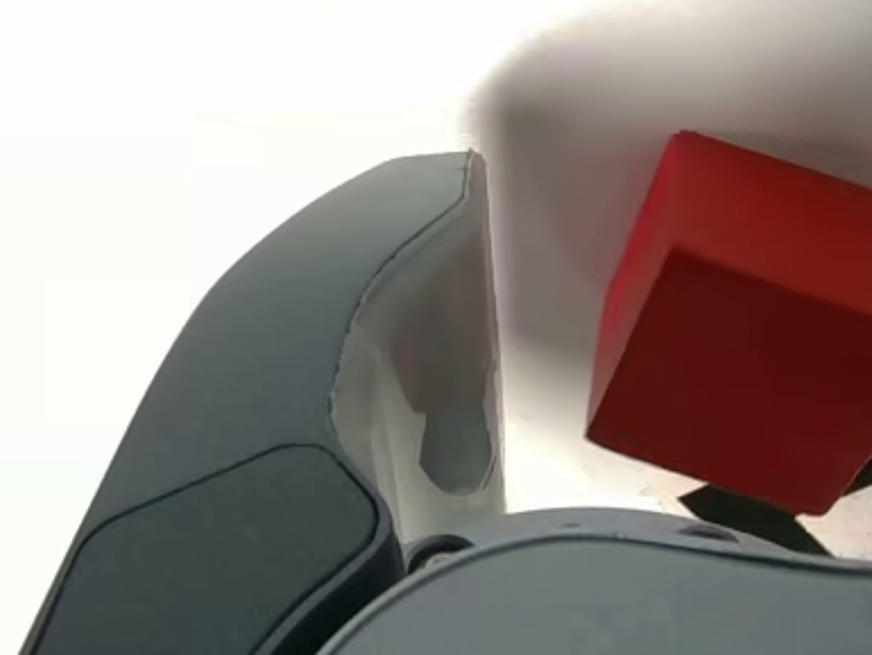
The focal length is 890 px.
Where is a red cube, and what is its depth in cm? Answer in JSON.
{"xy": [764, 322], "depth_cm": 12.3}
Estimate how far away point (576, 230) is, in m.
0.168
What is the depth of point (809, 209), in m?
0.139
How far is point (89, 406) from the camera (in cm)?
22.9
